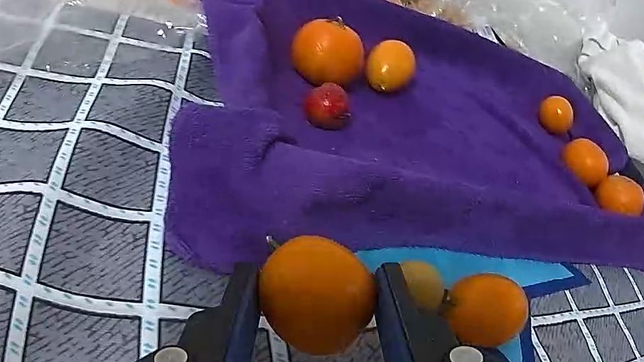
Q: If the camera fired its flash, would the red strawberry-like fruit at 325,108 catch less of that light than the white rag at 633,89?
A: no
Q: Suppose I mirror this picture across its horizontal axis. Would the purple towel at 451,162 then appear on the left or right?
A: right
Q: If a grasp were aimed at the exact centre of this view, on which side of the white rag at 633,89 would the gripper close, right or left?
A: left
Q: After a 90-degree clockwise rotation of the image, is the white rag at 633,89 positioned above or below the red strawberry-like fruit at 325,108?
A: below
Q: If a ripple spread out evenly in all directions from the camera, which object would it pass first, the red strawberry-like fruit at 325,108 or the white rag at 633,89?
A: the red strawberry-like fruit
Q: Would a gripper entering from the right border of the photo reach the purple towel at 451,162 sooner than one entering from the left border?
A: yes
